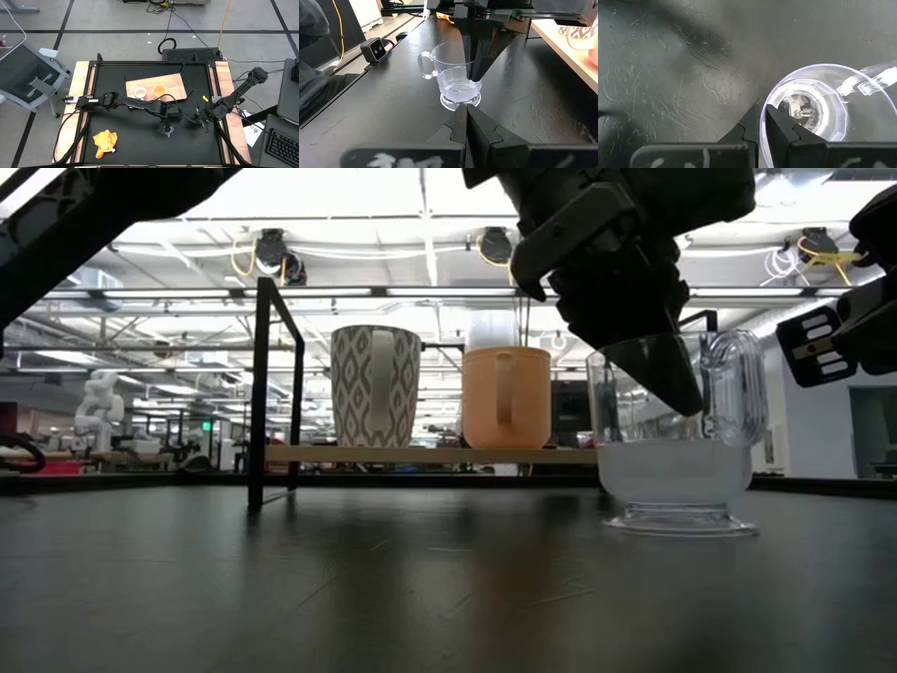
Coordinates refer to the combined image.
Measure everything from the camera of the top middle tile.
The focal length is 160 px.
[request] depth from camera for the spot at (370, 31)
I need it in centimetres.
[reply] I'd say 275 cm.
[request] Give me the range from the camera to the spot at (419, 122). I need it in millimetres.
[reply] About 222 mm.
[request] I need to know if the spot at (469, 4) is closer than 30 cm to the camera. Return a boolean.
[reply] true
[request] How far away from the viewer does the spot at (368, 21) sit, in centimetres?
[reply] It's 271 cm away.
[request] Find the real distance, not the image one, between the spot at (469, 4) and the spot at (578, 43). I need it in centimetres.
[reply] Approximately 23 cm.
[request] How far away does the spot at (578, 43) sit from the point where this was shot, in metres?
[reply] 0.27 m or so.
